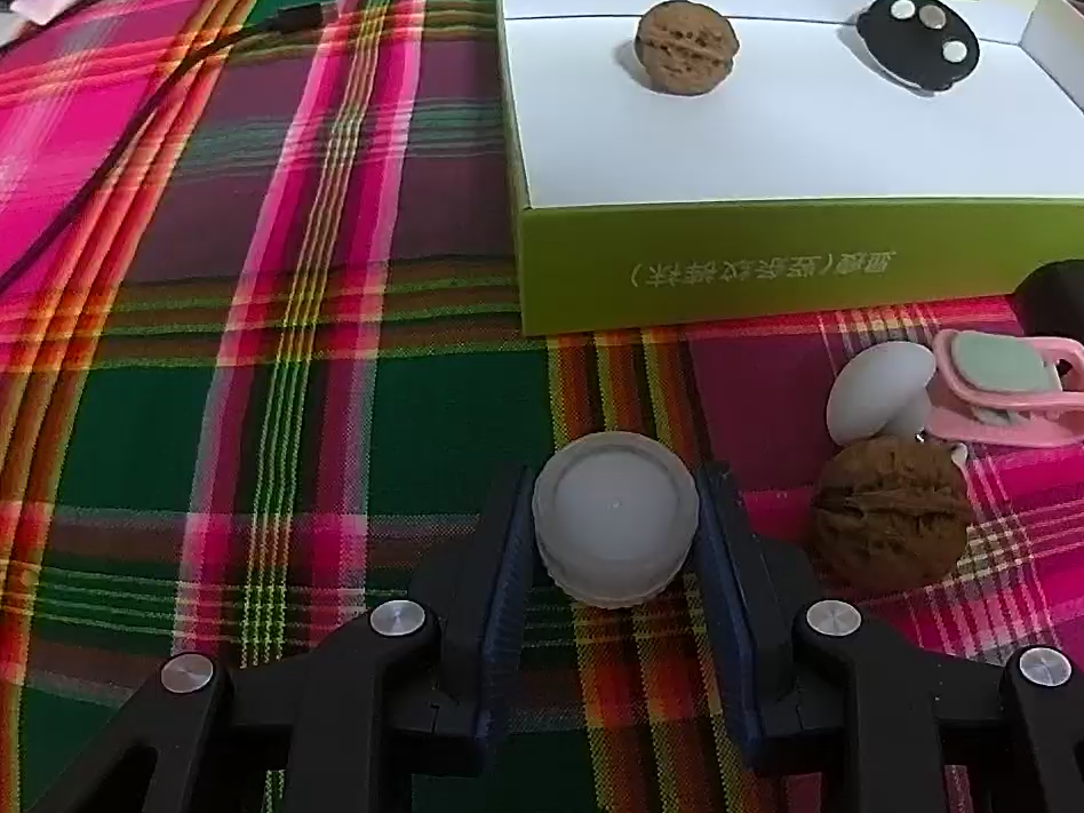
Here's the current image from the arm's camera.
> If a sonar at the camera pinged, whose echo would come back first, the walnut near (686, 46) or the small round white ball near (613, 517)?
the small round white ball
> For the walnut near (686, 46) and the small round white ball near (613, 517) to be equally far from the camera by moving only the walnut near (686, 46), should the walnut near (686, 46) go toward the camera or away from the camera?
toward the camera
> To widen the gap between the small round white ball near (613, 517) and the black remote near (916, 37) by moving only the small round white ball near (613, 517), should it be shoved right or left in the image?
left
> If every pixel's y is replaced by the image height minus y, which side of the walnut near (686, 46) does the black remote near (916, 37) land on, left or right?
right
